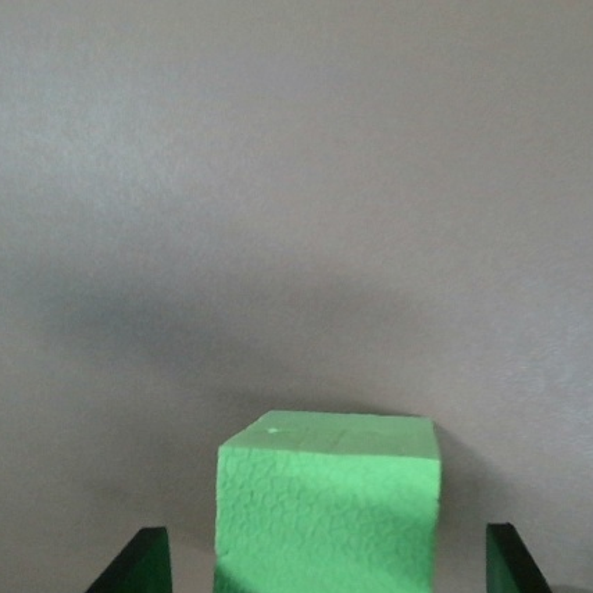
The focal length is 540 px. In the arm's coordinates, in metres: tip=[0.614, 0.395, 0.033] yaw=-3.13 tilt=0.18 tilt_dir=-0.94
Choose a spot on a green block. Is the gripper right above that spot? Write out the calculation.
Green block: pixel (328, 496)
Where the gripper would land: (329, 531)
Gap right in the picture ~ 0.005 m
Gap up in the picture ~ 0.018 m
Picture right, in the arm's axes = (cos(yaw), sin(yaw)) = (cos(-3.13), sin(-3.13)) = (-1.000, -0.012)
Picture up, in the arm's axes = (-sin(yaw), cos(yaw)) = (0.012, -1.000)
Move = gap right * picture right + gap up * picture up = 0.005 * (-1.000, -0.012) + 0.018 * (0.012, -1.000) = (-0.005, -0.018) m
Goal = tip + move = (0.614, 0.395) + (-0.005, -0.018) = (0.609, 0.377) m
Length of the move = sqrt((-0.005)**2 + (-0.018)**2) = 0.019 m
Lined up (within 0.02 m)? 0.019 < 0.02, so yes
